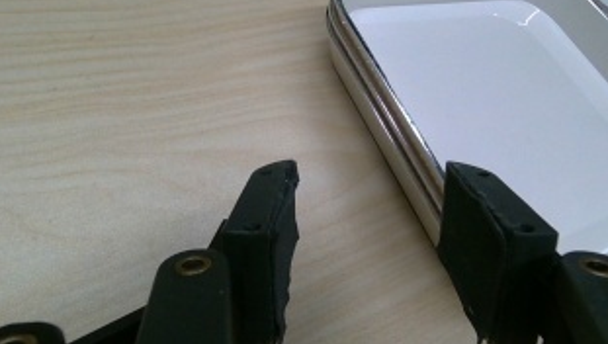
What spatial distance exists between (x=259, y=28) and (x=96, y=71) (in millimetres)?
69

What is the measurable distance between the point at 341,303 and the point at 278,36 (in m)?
0.119

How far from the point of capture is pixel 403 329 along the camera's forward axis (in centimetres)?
13.2

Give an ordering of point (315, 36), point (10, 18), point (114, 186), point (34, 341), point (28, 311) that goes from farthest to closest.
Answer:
point (315, 36) > point (10, 18) > point (114, 186) > point (28, 311) > point (34, 341)

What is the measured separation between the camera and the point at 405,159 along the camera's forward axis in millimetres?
144

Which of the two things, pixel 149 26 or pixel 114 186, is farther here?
pixel 149 26

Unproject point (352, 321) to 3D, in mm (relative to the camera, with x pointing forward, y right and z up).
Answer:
(131, 15, -47)

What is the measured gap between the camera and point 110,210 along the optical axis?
0.438ft

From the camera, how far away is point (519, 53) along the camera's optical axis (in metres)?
0.217

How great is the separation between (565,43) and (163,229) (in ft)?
0.732

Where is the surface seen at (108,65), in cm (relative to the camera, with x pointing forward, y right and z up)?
(16.1, -7.1, 3.9)

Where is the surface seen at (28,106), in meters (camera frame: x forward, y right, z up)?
(0.146, -0.090, 0.022)

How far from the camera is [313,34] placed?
0.643 ft

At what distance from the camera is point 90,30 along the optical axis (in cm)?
16.8

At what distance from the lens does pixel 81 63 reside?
15.9 centimetres

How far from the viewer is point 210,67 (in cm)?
17.2

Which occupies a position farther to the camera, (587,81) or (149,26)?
(587,81)

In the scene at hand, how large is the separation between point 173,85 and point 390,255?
102 millimetres

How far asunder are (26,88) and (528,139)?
0.199 meters

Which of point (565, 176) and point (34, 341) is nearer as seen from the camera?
point (34, 341)

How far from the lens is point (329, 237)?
144 millimetres

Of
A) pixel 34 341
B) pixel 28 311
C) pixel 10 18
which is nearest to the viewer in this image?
pixel 34 341
